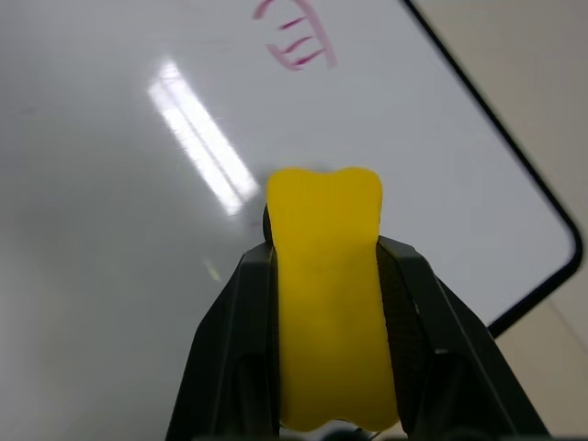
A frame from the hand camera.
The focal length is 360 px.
camera range to pixel [192, 240]:
116mm
viewer distance to the pink drawing at pixel [295, 40]:
138mm
range the pink drawing at pixel [295, 40] to pixel [192, 240]:
85mm
